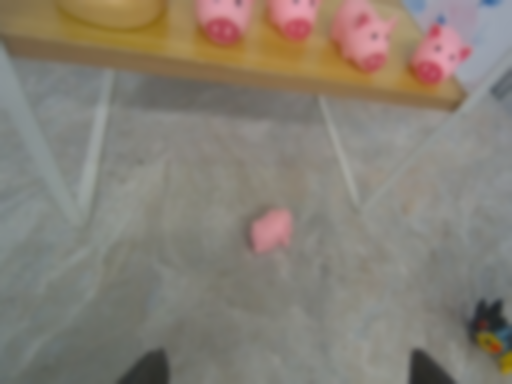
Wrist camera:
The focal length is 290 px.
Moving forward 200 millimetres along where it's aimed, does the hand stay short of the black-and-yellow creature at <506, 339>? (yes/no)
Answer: no
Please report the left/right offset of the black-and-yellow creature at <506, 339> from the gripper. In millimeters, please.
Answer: I'd say 207 millimetres to the right.
